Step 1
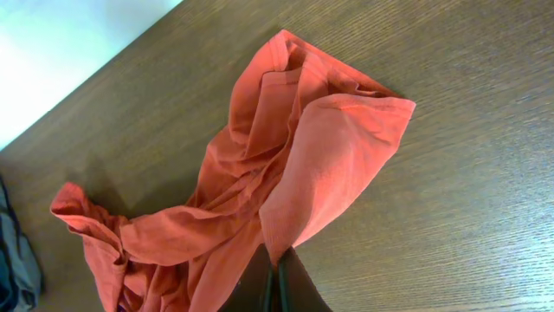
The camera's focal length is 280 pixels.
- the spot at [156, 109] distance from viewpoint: 35.4 centimeters
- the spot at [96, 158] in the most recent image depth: 41.0 centimeters
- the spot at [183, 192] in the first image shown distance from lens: 35.9 centimeters
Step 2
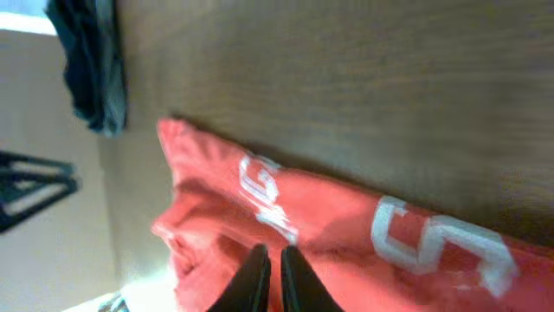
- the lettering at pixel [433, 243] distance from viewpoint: 11.3 centimeters
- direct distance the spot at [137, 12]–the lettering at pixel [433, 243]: 43.4 centimeters
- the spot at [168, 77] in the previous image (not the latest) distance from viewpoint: 33.8 centimeters
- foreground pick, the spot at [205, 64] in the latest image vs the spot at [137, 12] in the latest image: the spot at [205, 64] in the latest image
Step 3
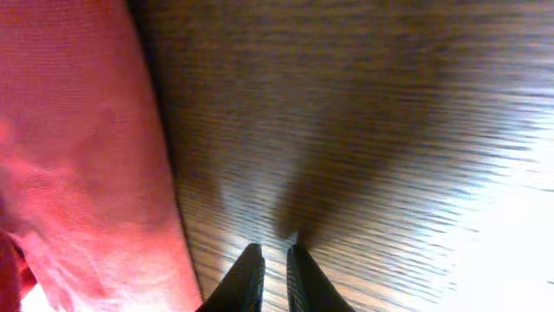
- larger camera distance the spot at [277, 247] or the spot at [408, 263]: the spot at [277, 247]
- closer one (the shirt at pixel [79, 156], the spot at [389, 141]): the spot at [389, 141]
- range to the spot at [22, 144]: 10.1 centimeters
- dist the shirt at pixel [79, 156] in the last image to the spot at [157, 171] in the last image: 2.6 centimeters
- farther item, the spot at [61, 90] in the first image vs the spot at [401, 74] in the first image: the spot at [61, 90] in the first image
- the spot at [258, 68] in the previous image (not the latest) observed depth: 19.4 centimeters
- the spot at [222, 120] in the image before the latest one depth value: 24.4 centimeters
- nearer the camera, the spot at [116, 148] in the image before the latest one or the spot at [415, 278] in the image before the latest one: the spot at [415, 278] in the image before the latest one
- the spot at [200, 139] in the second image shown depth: 25.3 centimeters
